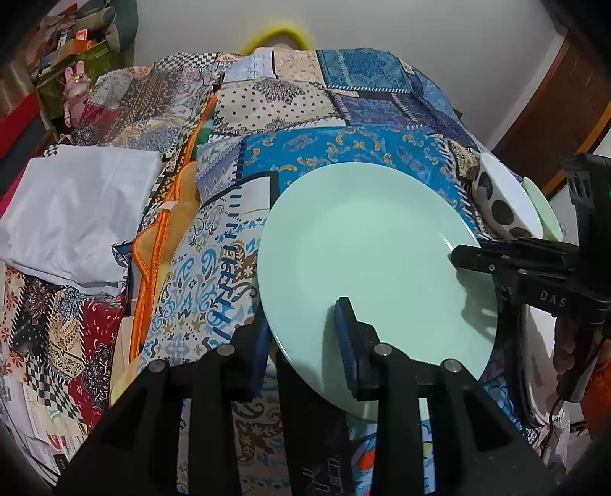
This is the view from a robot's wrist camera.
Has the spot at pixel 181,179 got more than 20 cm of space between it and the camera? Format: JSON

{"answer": true}

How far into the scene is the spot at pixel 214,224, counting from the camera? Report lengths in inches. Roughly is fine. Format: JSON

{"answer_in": 7}

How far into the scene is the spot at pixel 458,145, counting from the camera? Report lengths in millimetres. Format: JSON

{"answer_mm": 260}

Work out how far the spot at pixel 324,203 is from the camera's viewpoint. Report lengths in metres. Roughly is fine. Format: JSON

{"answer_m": 0.15}

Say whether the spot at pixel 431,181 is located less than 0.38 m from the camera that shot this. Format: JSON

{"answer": true}

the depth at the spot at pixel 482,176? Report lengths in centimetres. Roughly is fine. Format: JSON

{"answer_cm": 21}

